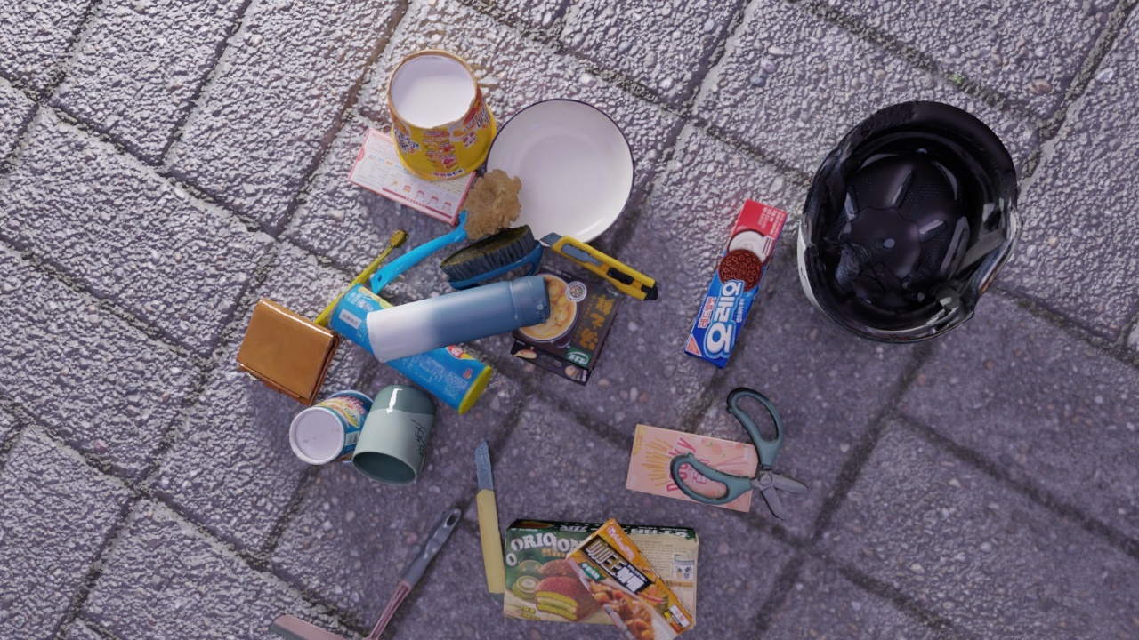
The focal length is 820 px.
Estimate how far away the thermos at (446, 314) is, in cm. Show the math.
Edges: (368, 339), (548, 296)
Actual size across the line of sight ≈ 22.4 cm
Size in pixels = √((548 − 368)² + (339 − 296)²) = 185 px
Distance = focal length × actual size ÷ size in pixels = 820 × 22.4 ÷ 185 = 99.3 cm
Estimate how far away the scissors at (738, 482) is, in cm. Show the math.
Edges: (772, 403), (690, 499)
Actual size across the line of sight ≈ 15.5 cm
Size in pixels = √((772 − 690)² + (499 − 403)²) = 126 px
Distance = focal length × actual size ÷ size in pixels = 820 × 15.5 ÷ 126 = 100.9 cm
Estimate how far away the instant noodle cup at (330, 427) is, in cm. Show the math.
Edges: (289, 427), (361, 427)
Actual size across the line of sight ≈ 9.2 cm
Size in pixels = 361 − 289 = 72 px
Distance = focal length × actual size ÷ size in pixels = 820 × 9.2 ÷ 72 = 104.8 cm
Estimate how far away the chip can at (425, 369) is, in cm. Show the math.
Edges: (338, 301), (480, 395)
Actual size across the line of sight ≈ 21.9 cm
Size in pixels = √((480 − 338)² + (395 − 301)²) = 170 px
Distance = focal length × actual size ÷ size in pixels = 820 × 21.9 ÷ 170 = 105.6 cm
